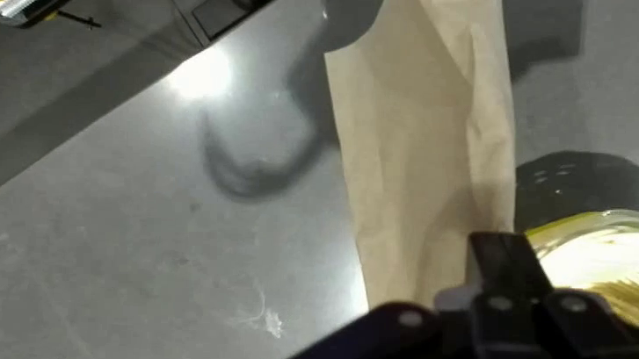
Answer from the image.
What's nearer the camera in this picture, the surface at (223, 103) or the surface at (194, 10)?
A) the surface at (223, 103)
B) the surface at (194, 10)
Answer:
A
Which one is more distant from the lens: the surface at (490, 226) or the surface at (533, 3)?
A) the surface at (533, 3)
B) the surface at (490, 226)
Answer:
A
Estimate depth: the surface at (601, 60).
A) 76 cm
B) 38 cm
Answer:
B
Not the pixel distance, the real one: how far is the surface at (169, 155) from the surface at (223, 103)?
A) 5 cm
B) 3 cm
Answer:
A
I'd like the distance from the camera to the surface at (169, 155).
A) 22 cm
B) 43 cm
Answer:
B
